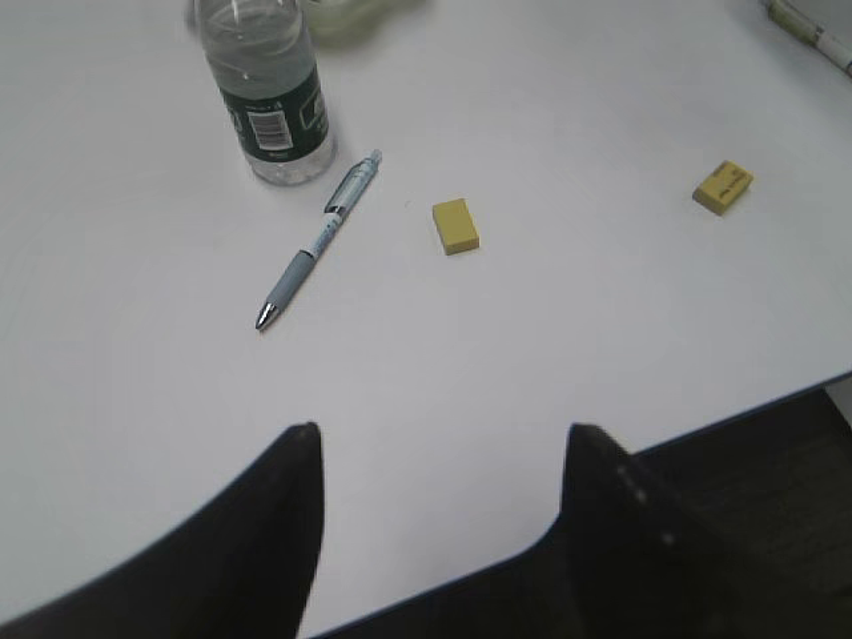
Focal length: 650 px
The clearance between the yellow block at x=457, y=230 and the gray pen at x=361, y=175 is 2.0 inches.
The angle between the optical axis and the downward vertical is 28°.
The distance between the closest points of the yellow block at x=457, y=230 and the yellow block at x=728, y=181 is 5.5 inches.
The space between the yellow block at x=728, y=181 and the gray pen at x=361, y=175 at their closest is 7.9 inches.
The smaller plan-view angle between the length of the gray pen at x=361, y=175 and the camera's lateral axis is 67°.
